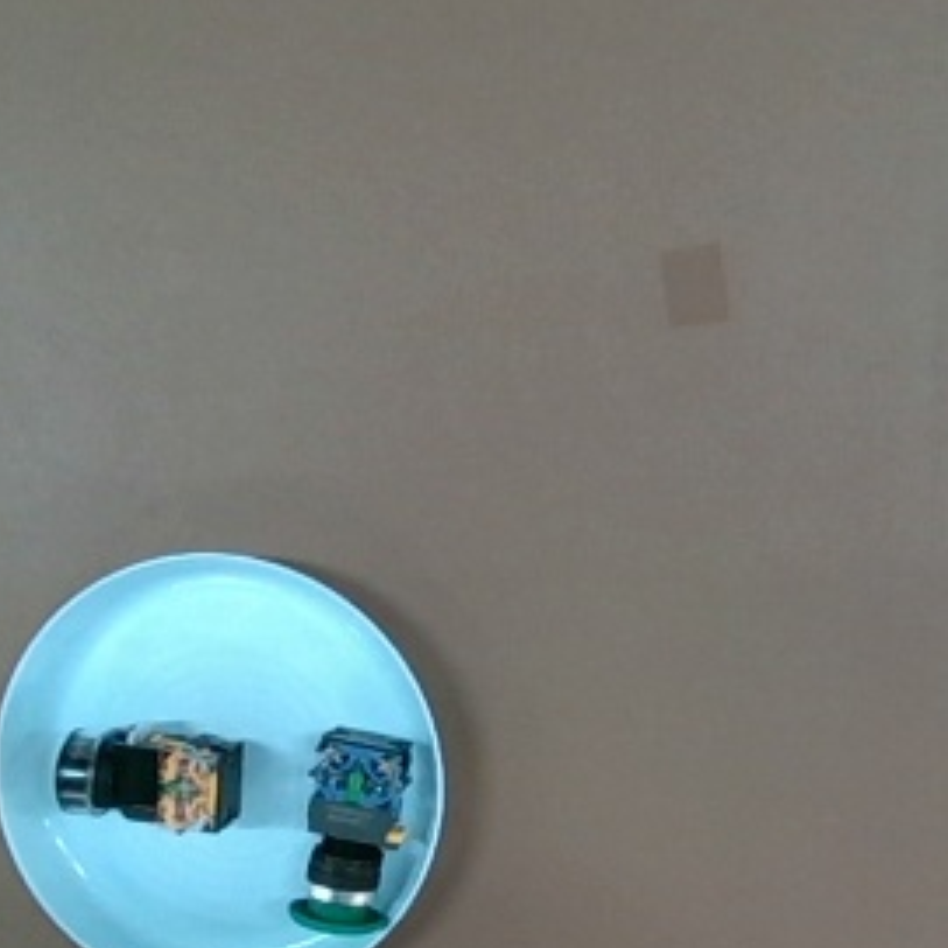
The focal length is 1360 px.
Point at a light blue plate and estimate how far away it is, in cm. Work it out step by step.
Pixel: (239, 645)
Edges: (65, 929), (372, 622)
Size in the image = sqrt((372 - 65)^2 + (929 - 622)^2) = 434 px
True size: about 18.2 cm
Depth = focal length * true size / size in the image = 1360 * 18.2 / 434 = 57.0 cm
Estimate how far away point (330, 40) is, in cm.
52.5
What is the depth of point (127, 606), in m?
0.552
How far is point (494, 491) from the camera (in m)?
0.544
